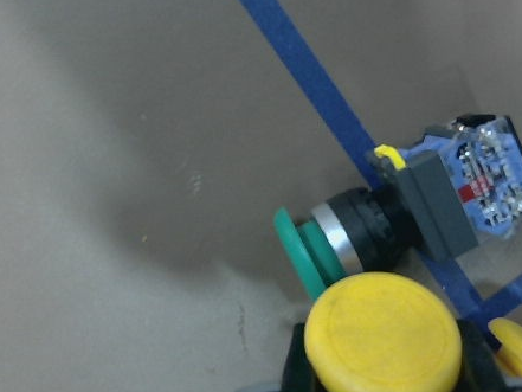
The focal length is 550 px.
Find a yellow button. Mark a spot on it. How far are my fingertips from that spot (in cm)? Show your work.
Where the fingertips would meet: pixel (381, 355), depth ≈ 16.0 cm
Yellow button: pixel (381, 339), depth ≈ 13.3 cm
Ahead = object depth - fingertip depth = 13.3 - 16.0 = -2.7 cm
Right of the fingertips ≈ -0.2 cm
Down from the fingertips ≈ -1.4 cm
Distance = sqrt(ahead^2 + right^2 + down^2) = sqrt((-2.7)^2 + (-0.2)^2 + (-1.4)^2) = 3.0 cm
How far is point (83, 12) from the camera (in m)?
0.168
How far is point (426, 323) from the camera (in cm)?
13.8
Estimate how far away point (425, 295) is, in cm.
14.5
